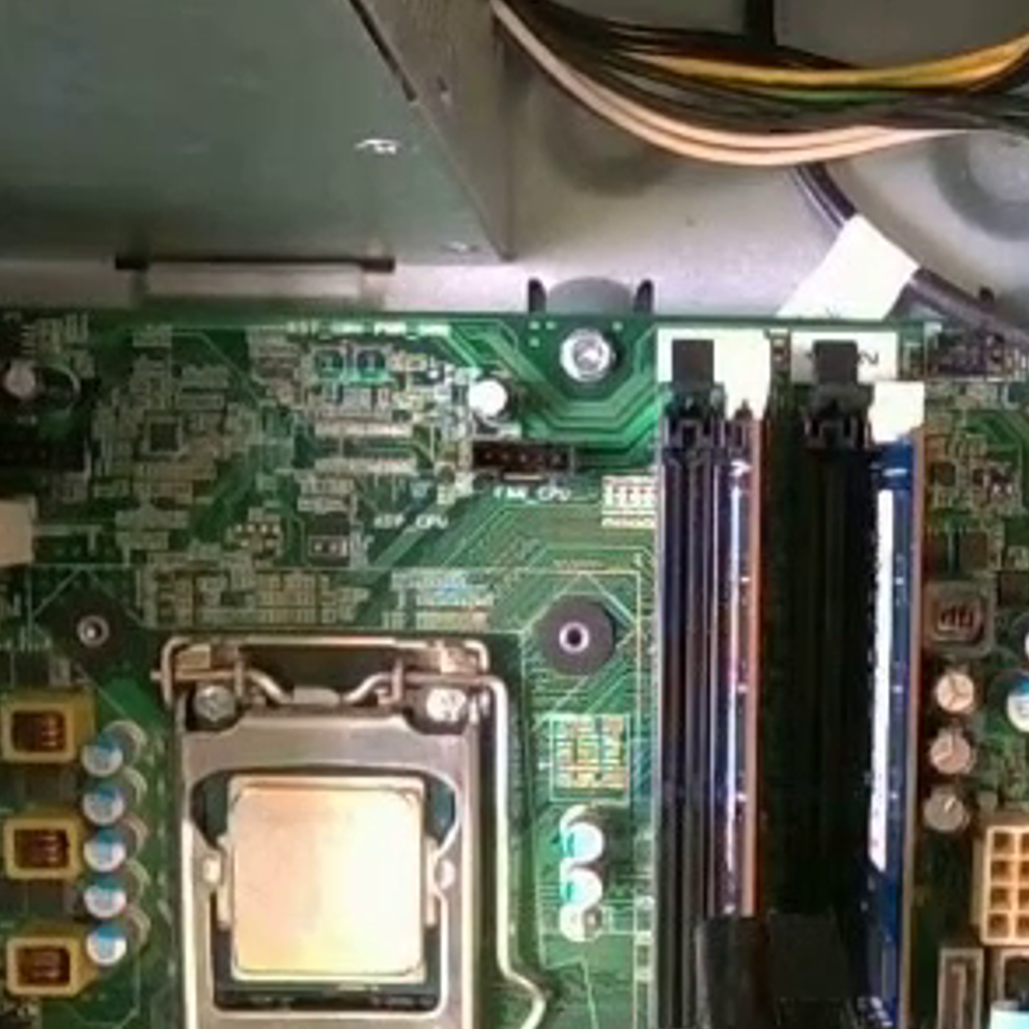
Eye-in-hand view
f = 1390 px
In this image, is the processor socket seen at (320, 908) narrower than 74 mm? Format: JSON
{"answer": true}
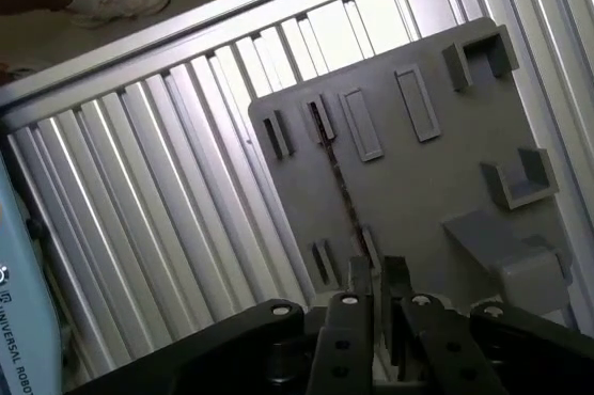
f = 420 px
In this image, is the grey holder tray seen at (423, 121) narrower than 90 mm? Format: JSON
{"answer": false}
